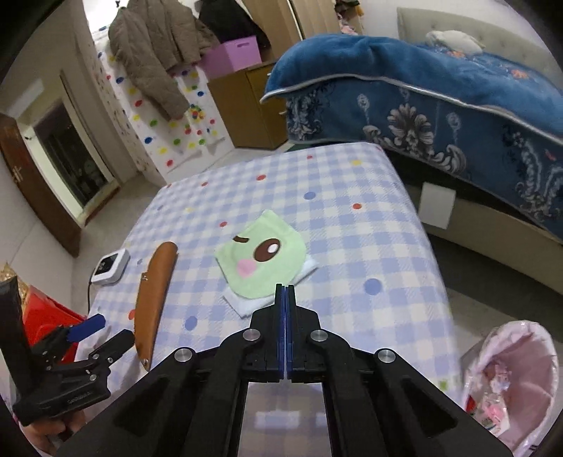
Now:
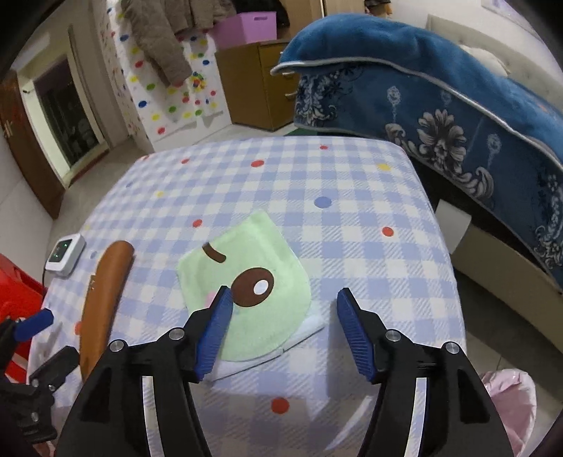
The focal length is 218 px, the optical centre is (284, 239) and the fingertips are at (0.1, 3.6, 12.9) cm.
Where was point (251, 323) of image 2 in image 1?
[268, 272]
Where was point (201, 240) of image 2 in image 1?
[228, 234]
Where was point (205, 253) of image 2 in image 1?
[233, 238]
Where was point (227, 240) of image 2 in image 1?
[248, 230]
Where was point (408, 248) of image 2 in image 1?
[374, 214]
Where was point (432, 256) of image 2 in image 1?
[394, 217]
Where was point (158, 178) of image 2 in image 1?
[185, 199]
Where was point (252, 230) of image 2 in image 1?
[264, 221]
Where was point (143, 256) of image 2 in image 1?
[185, 252]
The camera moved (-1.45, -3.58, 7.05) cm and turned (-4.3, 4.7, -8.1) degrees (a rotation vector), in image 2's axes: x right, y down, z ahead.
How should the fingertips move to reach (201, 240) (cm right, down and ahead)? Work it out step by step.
Same point in image 1: (228, 234)
Lens distortion: small
With the camera's turn undone = (228, 234) rotated by (4.3, -4.7, 8.1) degrees = (211, 208)
Parallax in y = 208 - 240 = -32 px
Pixels from centre = 208 - 239 = -31 px
Depth = (focal length * move down - pixels from centre * move ahead) / parallax = (218 * (-3.58) - (-31) * 7.05) / (-32) = (-780.44 - (-218.55)) / (-32) = -561.89 / (-32) = 17.6 cm
Right of the camera: about -7.0 cm
Down from the camera: about 0.2 cm
Offset = (right, down, depth) - fingertips = (-7.0, 0.2, 17.6) - (0.1, 3.6, 12.9) = (-7.1, -3.4, 4.7) cm
Would closing now pinch that exact spot? no
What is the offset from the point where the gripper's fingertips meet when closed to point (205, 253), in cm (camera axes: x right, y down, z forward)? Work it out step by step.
Same point in image 1: (233, 238)
Lens distortion: small
With the camera's turn undone = (233, 238) rotated by (4.3, -4.7, 8.1) degrees = (215, 213)
Parallax in y = 213 - 253 = -40 px
Pixels from centre = 213 - 239 = -26 px
Depth = (focal length * move down - pixels from centre * move ahead) / parallax = (218 * (-3.58) - (-26) * 7.05) / (-40) = (-780.44 - (-183.3)) / (-40) = -597.14 / (-40) = 14.9 cm
Right of the camera: about -5.7 cm
Down from the camera: about 1.0 cm
Offset = (right, down, depth) - fingertips = (-5.7, 1.0, 14.9) - (0.1, 3.6, 12.9) = (-5.8, -2.6, 2.0) cm
Would closing now pinch that exact spot? no
